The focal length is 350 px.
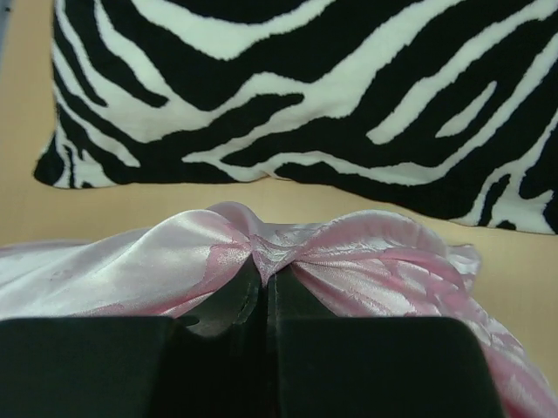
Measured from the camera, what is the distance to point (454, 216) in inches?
15.85

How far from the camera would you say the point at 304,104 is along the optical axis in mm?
359

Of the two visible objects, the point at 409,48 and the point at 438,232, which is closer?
the point at 409,48

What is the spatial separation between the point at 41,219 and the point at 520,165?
643 mm

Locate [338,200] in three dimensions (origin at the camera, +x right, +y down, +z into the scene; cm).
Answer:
(7.4, -1.4, 44.2)

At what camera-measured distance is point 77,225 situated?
515 mm

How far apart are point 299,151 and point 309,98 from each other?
0.074 m

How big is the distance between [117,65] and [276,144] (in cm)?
19.8

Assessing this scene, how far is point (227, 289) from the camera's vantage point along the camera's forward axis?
97 mm

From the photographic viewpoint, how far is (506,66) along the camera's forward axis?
0.298m

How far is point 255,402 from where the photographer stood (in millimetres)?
79

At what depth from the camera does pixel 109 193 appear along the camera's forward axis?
0.511 meters

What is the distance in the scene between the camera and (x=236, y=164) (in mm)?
451

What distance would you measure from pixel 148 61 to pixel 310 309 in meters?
0.375

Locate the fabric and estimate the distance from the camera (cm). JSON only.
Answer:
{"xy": [349, 252], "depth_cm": 15.1}

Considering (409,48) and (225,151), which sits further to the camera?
(225,151)

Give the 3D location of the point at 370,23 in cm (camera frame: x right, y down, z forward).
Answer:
(8.1, -17.1, 31.1)
